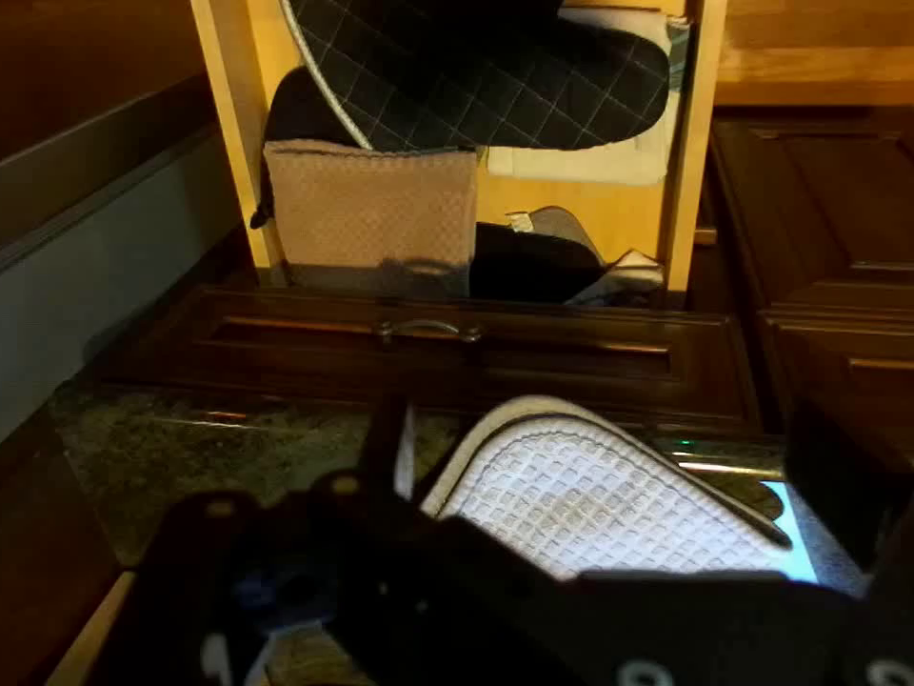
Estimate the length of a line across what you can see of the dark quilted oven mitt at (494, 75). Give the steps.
Real size: about 31.6 cm
Edges: (312, 75), (667, 75)
Size in the image = 667 - 312 = 355 px
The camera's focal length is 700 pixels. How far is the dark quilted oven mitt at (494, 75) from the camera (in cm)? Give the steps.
Depth = focal length * real size / size in the image = 700 * 31.6 / 355 = 62.3 cm
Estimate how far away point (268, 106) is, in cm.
69.4
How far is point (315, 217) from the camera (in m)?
0.70
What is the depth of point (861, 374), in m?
0.51
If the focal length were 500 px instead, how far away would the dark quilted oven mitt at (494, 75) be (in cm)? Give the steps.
Depth = focal length * real size / size in the image = 500 * 31.6 / 355 = 44.5 cm
